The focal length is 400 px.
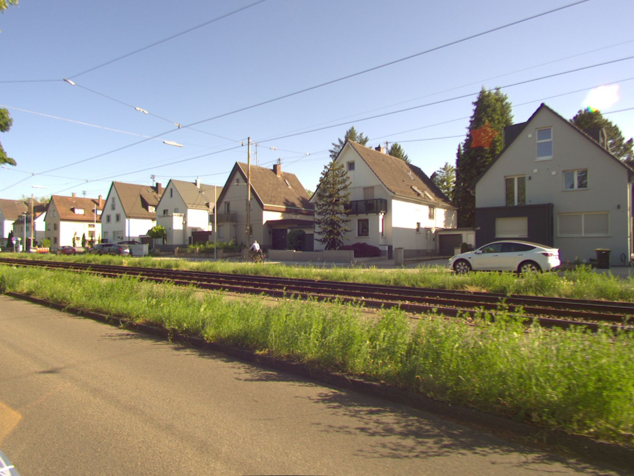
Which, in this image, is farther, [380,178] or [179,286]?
[380,178]

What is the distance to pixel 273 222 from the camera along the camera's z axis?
43.4 meters

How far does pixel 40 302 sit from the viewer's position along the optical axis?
32.7ft

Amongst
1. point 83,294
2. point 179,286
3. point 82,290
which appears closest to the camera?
point 83,294

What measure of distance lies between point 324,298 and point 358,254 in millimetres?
18665

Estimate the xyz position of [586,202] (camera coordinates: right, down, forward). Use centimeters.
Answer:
(1621, -211, 2519)

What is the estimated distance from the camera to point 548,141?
87.1 feet

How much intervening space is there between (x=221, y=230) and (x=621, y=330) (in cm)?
4063

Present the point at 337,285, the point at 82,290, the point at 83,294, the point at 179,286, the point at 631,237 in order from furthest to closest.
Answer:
the point at 631,237 > the point at 179,286 > the point at 337,285 > the point at 82,290 > the point at 83,294

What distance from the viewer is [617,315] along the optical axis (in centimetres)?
936

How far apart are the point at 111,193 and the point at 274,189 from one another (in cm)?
3397

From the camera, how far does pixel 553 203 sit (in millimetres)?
26225

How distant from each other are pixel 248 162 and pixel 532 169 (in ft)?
73.0

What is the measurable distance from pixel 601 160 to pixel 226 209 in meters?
35.0

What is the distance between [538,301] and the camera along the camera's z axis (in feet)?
35.9

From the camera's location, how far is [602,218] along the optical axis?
24.9m

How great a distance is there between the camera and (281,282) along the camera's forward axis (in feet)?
55.1

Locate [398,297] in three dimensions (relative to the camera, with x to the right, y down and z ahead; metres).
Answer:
(2.50, 1.79, 12.53)

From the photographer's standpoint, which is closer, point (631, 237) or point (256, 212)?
point (631, 237)

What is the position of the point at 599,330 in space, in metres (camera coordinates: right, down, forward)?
(4.68, 1.49, 6.96)

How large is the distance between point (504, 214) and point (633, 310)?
17488mm

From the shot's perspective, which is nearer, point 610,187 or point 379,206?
point 610,187

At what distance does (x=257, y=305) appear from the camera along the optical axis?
36.7 feet
